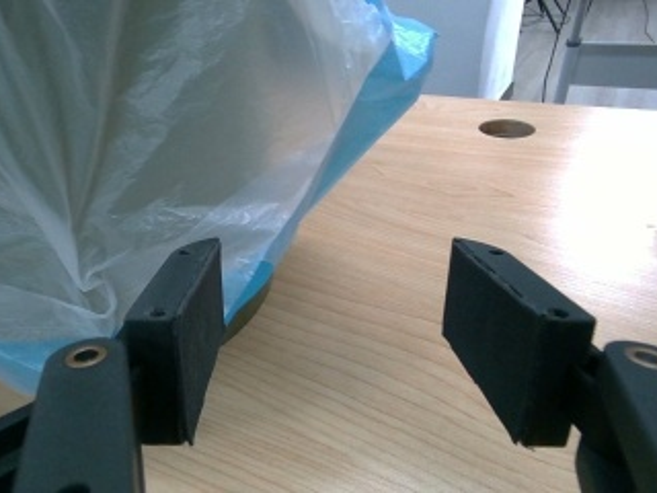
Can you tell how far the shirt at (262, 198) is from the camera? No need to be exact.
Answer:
The camera can't see the shirt from here.
the depth at the bag at (68, 155)? No need to be exact.
Answer:
129mm from the camera.
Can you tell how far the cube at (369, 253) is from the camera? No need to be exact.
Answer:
I don't see any cube in this image.
the depth at point (452, 463)? No need to be exact.
Answer:
Approximately 170mm.
